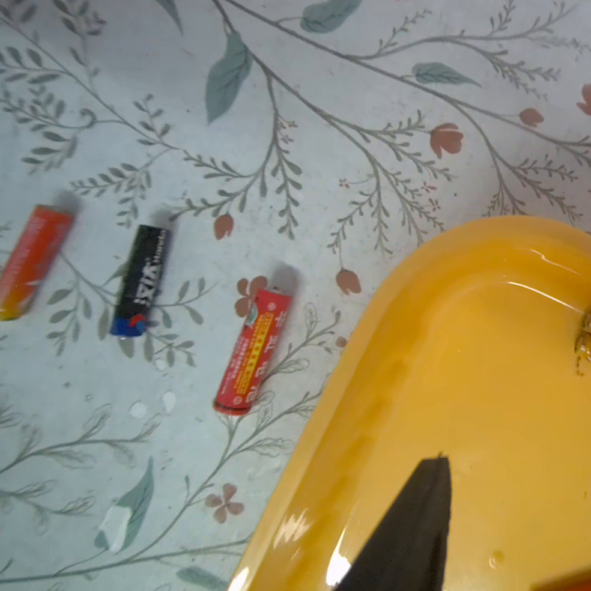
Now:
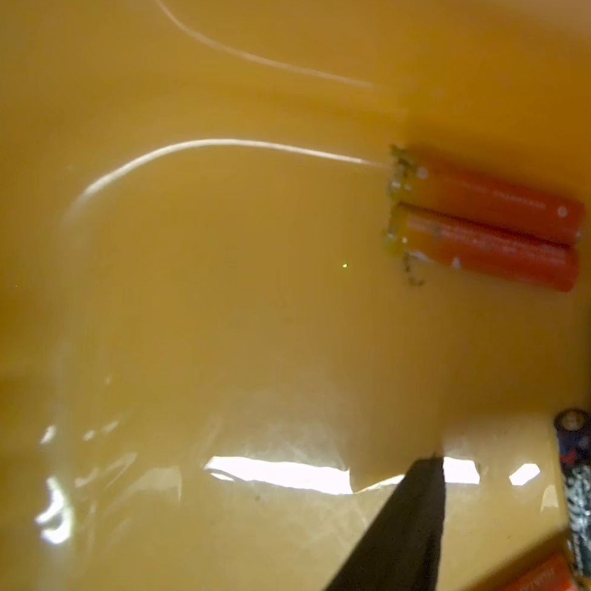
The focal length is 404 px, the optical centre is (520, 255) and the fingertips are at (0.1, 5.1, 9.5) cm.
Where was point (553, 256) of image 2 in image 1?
out of view
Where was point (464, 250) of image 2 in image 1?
out of view
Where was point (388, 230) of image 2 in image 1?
[579, 344]
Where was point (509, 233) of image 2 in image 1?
out of view
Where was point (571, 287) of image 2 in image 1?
out of view
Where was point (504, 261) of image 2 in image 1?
out of view
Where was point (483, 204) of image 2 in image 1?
out of view
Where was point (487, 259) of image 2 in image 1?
out of view
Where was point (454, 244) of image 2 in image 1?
out of view
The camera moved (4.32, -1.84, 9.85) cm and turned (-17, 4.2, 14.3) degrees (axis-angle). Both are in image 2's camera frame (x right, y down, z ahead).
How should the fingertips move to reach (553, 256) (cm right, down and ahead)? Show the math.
Match in image 1: out of view, so can't triangulate
Depth by eye ≈ 9.3 cm
Right of the camera = (x - centre x) · depth / focal length = (553 - 520) · 9.3 / 404 = 0.8 cm
Down from the camera = (y - centre y) · depth / focal length = (256 - 255) · 9.3 / 404 = 0.0 cm
Offset = (right, down, depth) - fingertips = (0.8, 0.0, 9.3) - (0.1, 5.1, 9.5) = (0.7, -5.1, -0.2) cm
Is that point where the fingertips would close? no
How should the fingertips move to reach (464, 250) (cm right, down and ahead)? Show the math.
Match in image 1: out of view, so can't triangulate
Depth by eye ≈ 8.9 cm
Right of the camera = (x - centre x) · depth / focal length = (464 - 520) · 8.9 / 404 = -1.2 cm
Down from the camera = (y - centre y) · depth / focal length = (250 - 255) · 8.9 / 404 = -0.1 cm
Offset = (right, down, depth) - fingertips = (-1.2, -0.1, 8.9) - (0.1, 5.1, 9.5) = (-1.3, -5.2, -0.6) cm
Is that point where the fingertips would close? no
